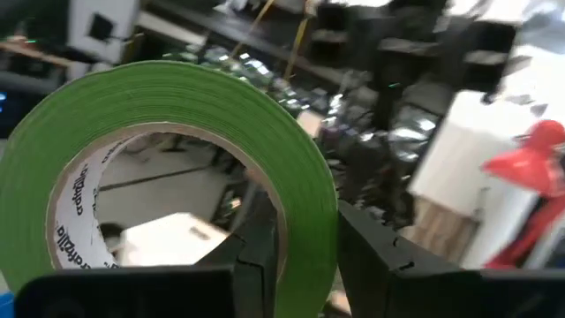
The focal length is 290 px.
Pick the farther one: the surface at [125, 38] or the surface at [151, 38]. Answer: surface at [151, 38]
Pick the farther one: the surface at [151, 37] or the surface at [82, 208]. Answer: surface at [151, 37]
Pick the farther one: the surface at [181, 198] or the surface at [171, 92]. Answer: surface at [181, 198]
camera to the surface at [345, 267] distance pls
Measure in m. Just the number. Answer: 0.09
The surface at [171, 92] from the surface at [151, 38], distance, in m? Just the number. Answer: 6.10
Could you tell me how far apart the surface at [151, 37] and the surface at [82, 208] really are, in m? Just the number. Answer: 6.09
